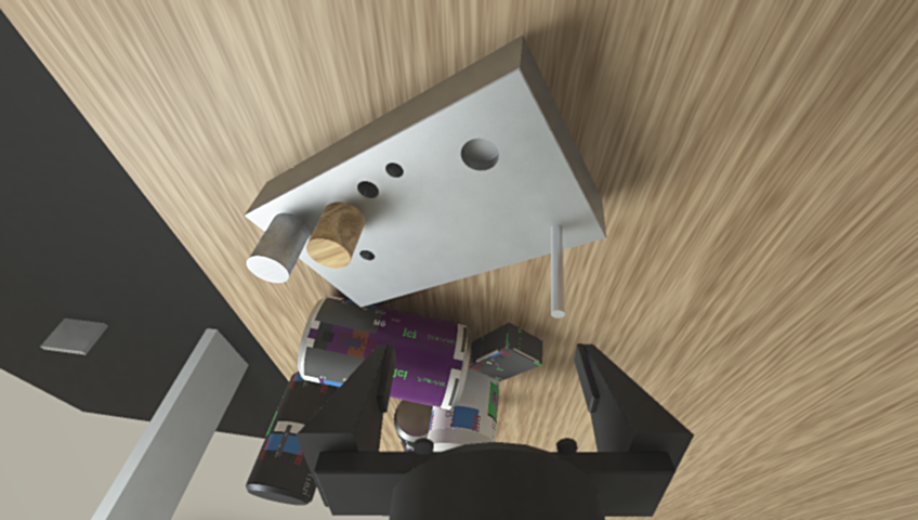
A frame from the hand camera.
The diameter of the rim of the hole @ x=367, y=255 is 9 mm.
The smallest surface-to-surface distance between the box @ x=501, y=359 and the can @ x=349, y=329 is 4 mm.
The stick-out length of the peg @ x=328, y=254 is 26 mm.
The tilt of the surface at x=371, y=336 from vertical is 11 degrees.
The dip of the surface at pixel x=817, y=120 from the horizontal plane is 0 degrees.
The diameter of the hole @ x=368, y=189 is 11 mm.
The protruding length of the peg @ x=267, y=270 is 32 mm.
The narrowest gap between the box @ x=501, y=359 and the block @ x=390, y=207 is 92 mm.
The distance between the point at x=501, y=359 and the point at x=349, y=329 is 122 mm.
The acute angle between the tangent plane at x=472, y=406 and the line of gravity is 0 degrees.
